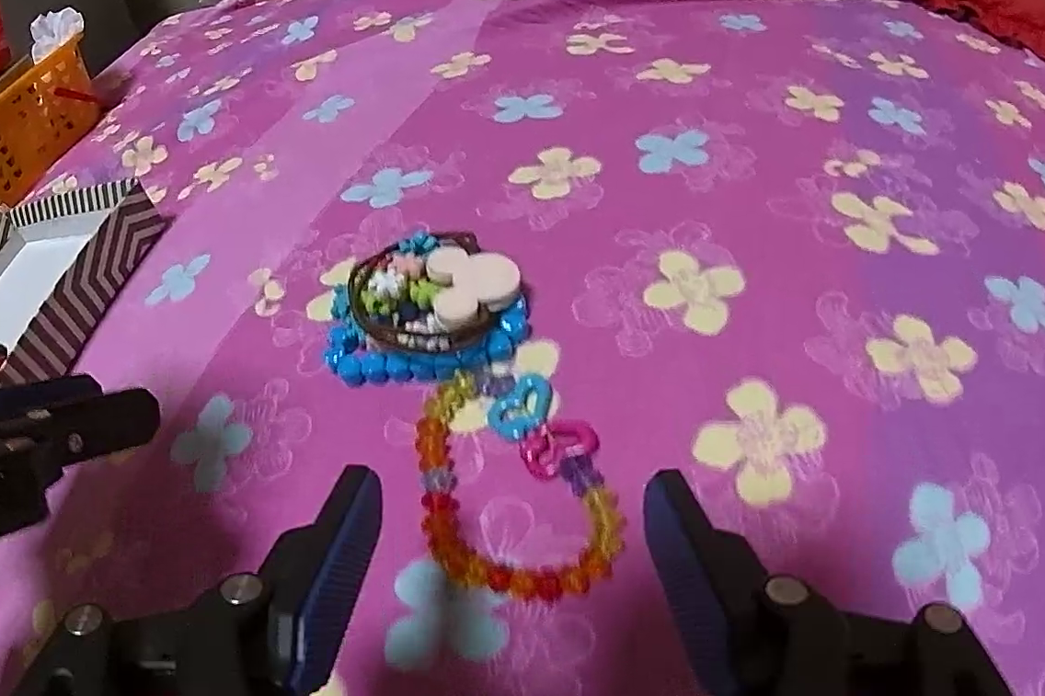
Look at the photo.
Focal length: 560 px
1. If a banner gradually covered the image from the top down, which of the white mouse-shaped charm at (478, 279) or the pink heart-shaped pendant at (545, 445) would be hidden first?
the white mouse-shaped charm
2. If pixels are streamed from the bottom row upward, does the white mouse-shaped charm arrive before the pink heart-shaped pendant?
no
